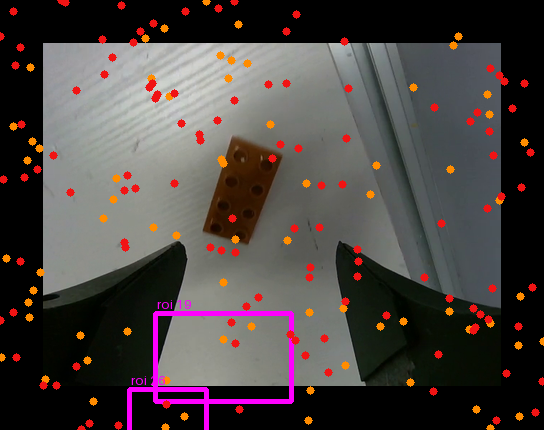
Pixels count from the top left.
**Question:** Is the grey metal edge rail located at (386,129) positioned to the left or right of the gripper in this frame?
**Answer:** To grasp the grey metal edge rail located at (386,129), the jaws have to slide right.

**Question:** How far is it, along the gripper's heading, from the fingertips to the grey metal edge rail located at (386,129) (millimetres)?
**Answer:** The fingertips would draw even with the grey metal edge rail located at (386,129) after a forward move of 78 mm.

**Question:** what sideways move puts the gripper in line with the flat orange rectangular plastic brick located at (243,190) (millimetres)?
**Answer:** For the fingers to line up with the flat orange rectangular plastic brick located at (243,190), the hand should shift 12 mm to the left.

